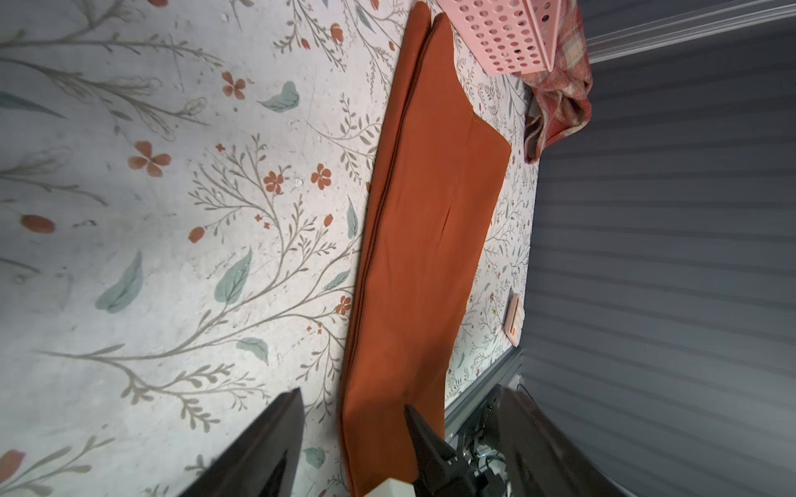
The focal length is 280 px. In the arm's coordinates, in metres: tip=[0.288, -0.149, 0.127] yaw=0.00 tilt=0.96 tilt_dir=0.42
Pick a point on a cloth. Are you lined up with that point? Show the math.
Cloth: at (440, 164)
Spot straight below the gripper: (243, 324)
Error right in the picture ≈ 0.214 m
Error up in the picture ≈ 0.108 m
Picture right, in the arm's axes = (cos(yaw), sin(yaw)) = (cos(0.00), sin(0.00)) = (1.000, 0.000)
Picture up, in the arm's axes = (-sin(yaw), cos(yaw)) = (0.000, 1.000)
Move = error right * picture right + error up * picture up = 0.214 * (1.000, 0.000) + 0.108 * (0.000, 1.000) = (0.214, 0.108) m
New position = tip + move = (0.288, -0.149) + (0.214, 0.108) = (0.502, -0.041) m
Length of the move = sqrt(0.214^2 + 0.108^2) = 0.240 m
Lined up (within 0.02 m)? 0.240 >= 0.02, so no
